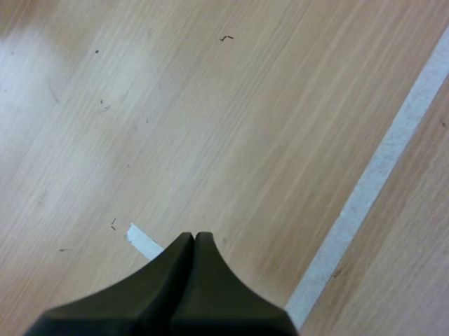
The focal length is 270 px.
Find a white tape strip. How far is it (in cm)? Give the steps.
Position in the image: (429, 82)
Edge pixels: (364, 172), (384, 183)
Size in pixels = √((384 − 364)² + (183 − 172)²) = 23 px
Real size ≈ 1.2 cm
Distance = focal length × real size ÷ size in pixels = 270 × 1.2 ÷ 23 = 14.1 cm
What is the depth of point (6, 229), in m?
0.229
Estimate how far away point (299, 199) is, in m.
0.158
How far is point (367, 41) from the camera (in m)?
0.160
